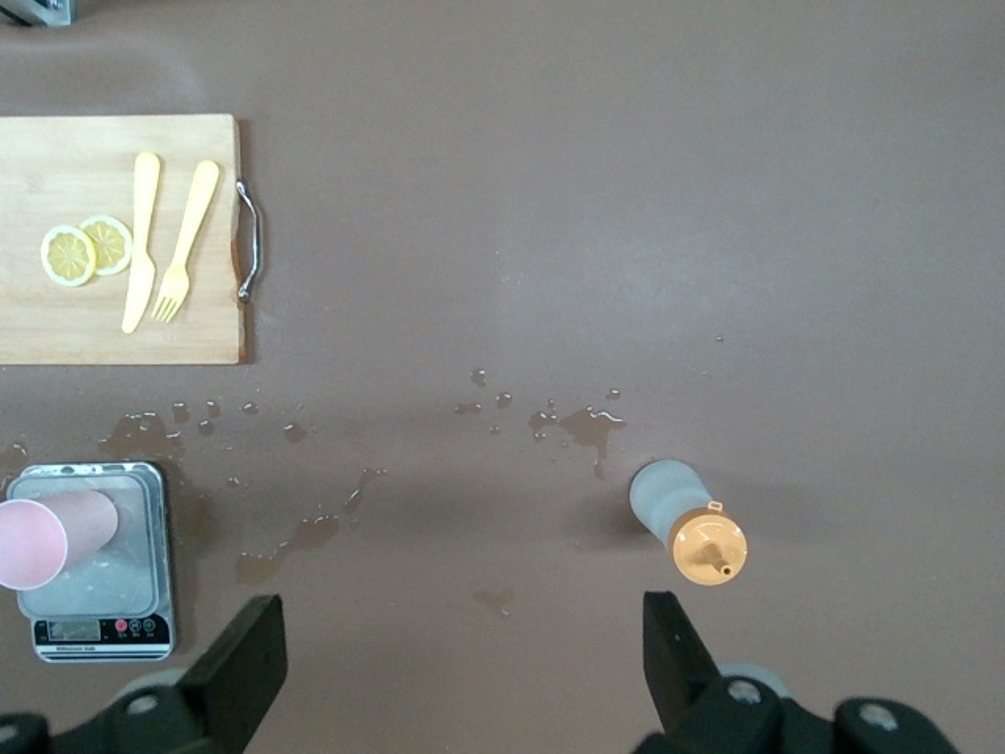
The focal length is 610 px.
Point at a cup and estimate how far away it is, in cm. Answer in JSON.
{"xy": [51, 533], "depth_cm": 50.0}
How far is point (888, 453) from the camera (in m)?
0.584
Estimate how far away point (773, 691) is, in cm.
10.2
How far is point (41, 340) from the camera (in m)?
0.599
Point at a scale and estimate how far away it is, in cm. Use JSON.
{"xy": [102, 611], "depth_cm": 59.3}
